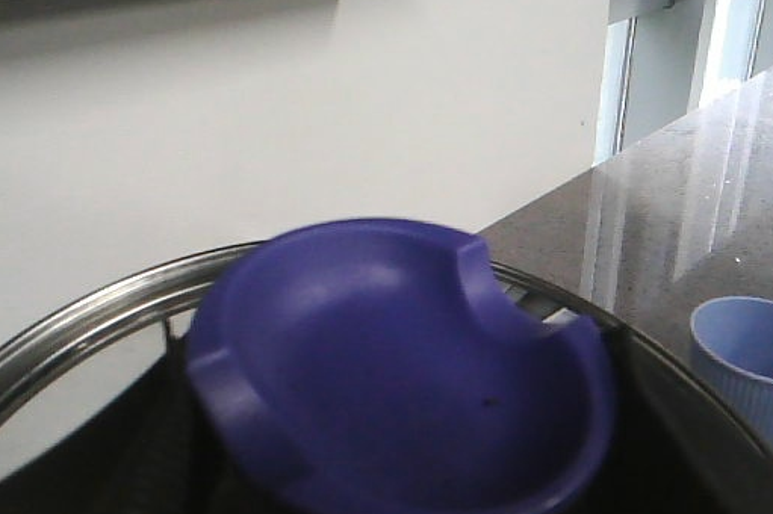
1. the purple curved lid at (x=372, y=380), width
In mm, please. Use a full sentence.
A grasp on the purple curved lid at (x=372, y=380) requires a jaw opening of about 54 millimetres.
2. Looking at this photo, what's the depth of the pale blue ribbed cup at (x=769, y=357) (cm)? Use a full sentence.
The depth of the pale blue ribbed cup at (x=769, y=357) is 45.7 centimetres.
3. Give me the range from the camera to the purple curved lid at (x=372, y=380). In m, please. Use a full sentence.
The distance from the camera to the purple curved lid at (x=372, y=380) is 0.102 metres.
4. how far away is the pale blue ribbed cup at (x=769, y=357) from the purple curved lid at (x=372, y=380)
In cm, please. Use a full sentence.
Measured point to point, the purple curved lid at (x=372, y=380) and the pale blue ribbed cup at (x=769, y=357) are 42.8 centimetres apart.
